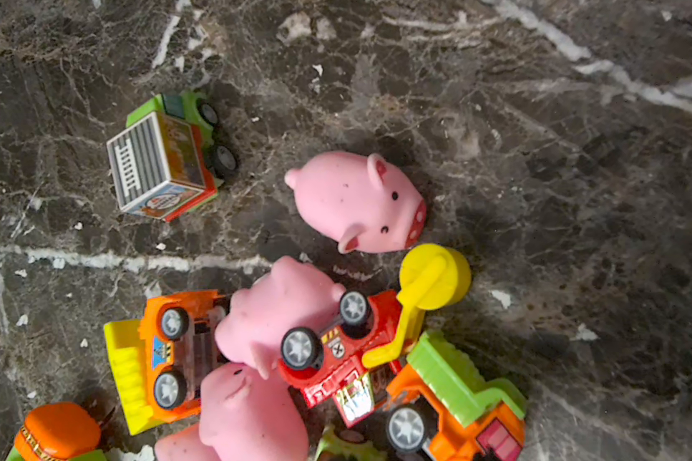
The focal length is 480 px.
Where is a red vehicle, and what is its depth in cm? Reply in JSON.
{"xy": [324, 369], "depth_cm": 15.9}
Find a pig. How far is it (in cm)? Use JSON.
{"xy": [358, 199], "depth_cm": 16.4}
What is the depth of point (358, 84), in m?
0.198
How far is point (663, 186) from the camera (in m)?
0.157
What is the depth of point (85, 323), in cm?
23.4
